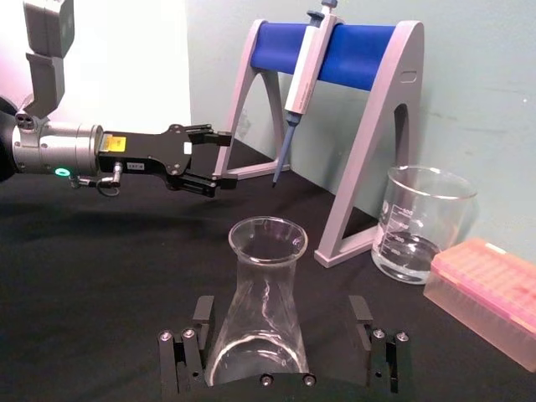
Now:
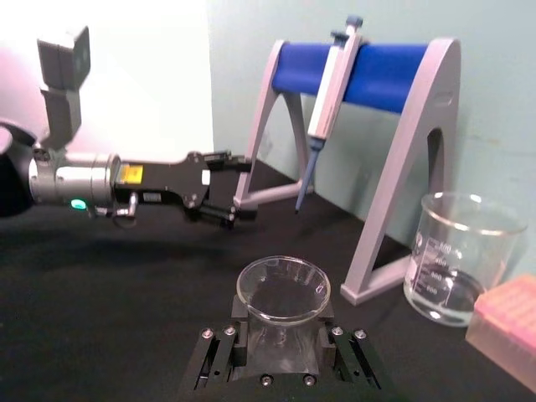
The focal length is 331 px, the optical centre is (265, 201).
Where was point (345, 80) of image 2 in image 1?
[320, 58]
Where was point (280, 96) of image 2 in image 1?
[259, 75]
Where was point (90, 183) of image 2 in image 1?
[75, 151]
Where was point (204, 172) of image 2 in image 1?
[186, 144]
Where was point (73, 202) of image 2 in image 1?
[57, 170]
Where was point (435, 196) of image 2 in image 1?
[401, 168]
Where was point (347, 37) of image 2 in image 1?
[322, 16]
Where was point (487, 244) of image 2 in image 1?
[443, 211]
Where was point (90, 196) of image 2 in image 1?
[75, 163]
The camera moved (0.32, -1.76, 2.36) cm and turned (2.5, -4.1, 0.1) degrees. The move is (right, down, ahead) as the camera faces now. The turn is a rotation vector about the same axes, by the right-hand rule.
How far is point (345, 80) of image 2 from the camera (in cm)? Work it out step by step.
Match in image 1: (320, 58)
Lens distortion: small
With the camera's turn undone = (320, 58) rotated by (-2.5, 4.1, -0.1) degrees = (343, 73)
Parallax in y = 73 - 80 = -7 px, too small to triangulate
Estimated depth ~ 37.7 cm
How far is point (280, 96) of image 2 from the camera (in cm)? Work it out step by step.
Match in image 1: (259, 75)
Lens distortion: small
With the camera's turn undone = (259, 75) rotated by (-2.5, 4.1, -0.1) degrees = (282, 91)
Parallax in y = 91 - 96 = -5 px, too small to triangulate
Estimated depth ~ 70.1 cm
